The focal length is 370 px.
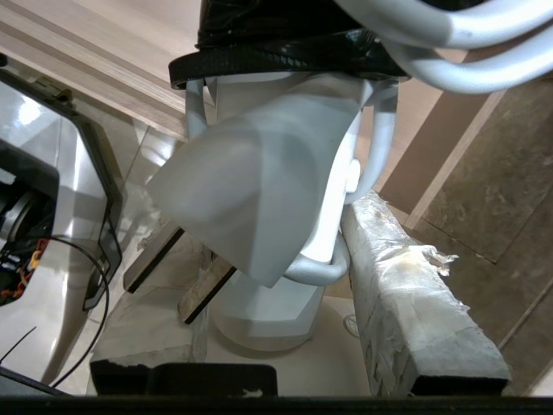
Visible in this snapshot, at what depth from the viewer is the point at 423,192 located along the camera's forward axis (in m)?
0.562

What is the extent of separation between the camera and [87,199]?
63.2cm

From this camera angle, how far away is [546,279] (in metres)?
0.472

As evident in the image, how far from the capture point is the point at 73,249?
2.203 ft

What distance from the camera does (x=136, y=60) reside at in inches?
21.37

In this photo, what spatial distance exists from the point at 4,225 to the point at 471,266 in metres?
0.836

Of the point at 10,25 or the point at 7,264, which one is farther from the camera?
the point at 7,264

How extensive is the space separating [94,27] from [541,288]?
2.276 ft

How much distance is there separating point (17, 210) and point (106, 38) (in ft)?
1.265

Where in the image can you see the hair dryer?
[256,190]

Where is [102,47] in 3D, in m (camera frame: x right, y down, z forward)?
(-0.261, -0.240, 0.531)

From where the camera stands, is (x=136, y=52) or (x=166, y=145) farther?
(x=166, y=145)

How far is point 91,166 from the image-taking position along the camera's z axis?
60.6 centimetres

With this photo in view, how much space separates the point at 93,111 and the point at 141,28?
32.2 cm

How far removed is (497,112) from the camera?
0.657 meters

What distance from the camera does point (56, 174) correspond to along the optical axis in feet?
1.995

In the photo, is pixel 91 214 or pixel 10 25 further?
pixel 91 214

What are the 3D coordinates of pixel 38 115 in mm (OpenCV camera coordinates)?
(-385, -149, 564)
